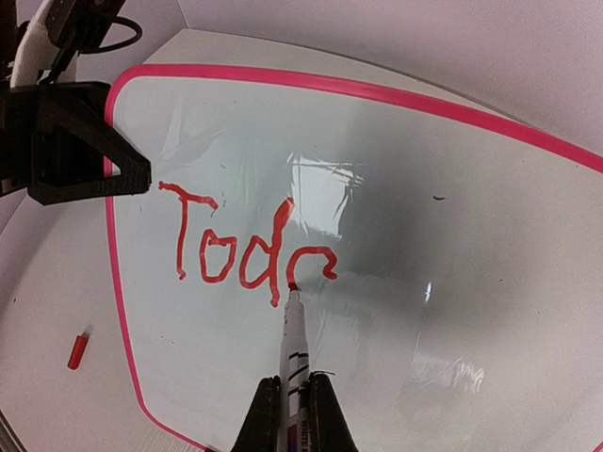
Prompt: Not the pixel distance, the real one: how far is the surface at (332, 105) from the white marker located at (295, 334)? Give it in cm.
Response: About 8.5 cm.

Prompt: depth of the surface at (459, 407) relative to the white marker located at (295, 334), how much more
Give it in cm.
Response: 2.6 cm farther.

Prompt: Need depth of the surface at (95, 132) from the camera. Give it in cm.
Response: Depth: 13.8 cm.

